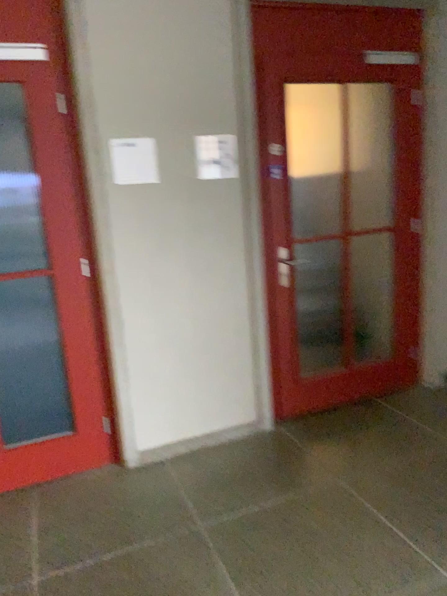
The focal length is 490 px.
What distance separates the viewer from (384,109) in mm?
3227

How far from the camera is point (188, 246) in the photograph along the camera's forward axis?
2.63m

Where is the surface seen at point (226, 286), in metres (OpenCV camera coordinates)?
(0.02, -0.03, 2.75)

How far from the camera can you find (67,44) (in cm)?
231

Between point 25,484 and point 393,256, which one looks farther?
point 393,256

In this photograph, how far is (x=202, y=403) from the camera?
283 cm

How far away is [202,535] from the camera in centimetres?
207

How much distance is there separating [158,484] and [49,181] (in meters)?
1.58

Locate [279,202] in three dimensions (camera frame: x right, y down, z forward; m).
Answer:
(0.33, -0.51, 2.84)

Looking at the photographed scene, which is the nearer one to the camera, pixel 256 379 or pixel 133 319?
pixel 133 319

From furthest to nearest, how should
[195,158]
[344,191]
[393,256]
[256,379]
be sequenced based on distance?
1. [344,191]
2. [393,256]
3. [256,379]
4. [195,158]

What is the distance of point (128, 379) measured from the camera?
104 inches

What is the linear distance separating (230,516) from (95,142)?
1843 mm

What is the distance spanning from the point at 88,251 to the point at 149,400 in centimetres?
87

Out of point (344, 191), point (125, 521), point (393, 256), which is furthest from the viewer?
point (344, 191)

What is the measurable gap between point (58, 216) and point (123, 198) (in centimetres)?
33

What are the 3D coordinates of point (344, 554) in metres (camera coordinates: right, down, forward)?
(0.48, 1.02, 1.92)

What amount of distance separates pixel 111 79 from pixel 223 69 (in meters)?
0.58

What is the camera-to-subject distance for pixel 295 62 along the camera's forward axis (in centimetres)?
275

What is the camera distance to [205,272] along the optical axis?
2693mm

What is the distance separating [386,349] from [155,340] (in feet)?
5.25

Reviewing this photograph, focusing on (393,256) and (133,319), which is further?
(393,256)

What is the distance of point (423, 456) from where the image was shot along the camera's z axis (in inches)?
100
